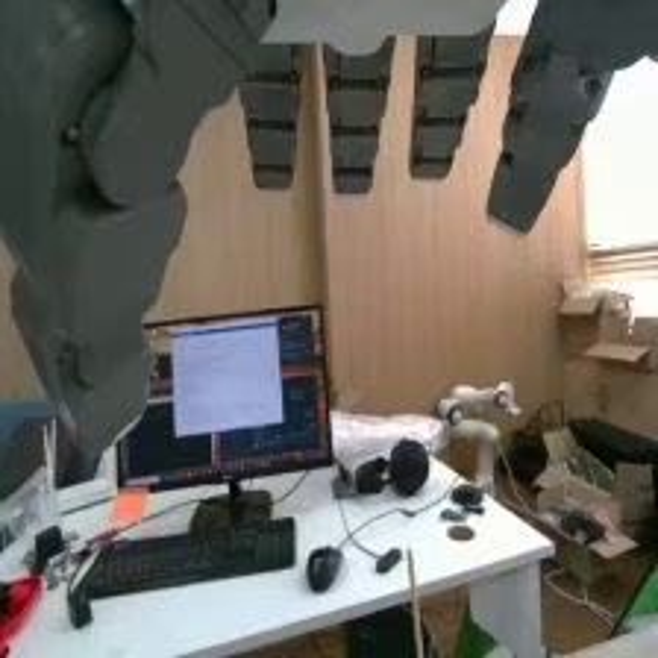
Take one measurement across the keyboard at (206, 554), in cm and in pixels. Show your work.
Actual size ~ 41.7 cm
Endpoints: (90, 573), (293, 541)
Size in pixels = sqrt((293 - 90)**2 + (573 - 541)**2) = 206 px
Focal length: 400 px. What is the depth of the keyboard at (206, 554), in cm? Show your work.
Distance from the camera = focal length * actual size / size in pixels = 400 * 41.7 / 206 = 81.0 cm
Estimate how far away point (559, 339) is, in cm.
306.4
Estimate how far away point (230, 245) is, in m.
2.682
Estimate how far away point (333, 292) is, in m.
2.558
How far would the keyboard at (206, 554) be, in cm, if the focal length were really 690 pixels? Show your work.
Distance from the camera = focal length * actual size / size in pixels = 690 * 41.7 / 206 = 139.7 cm
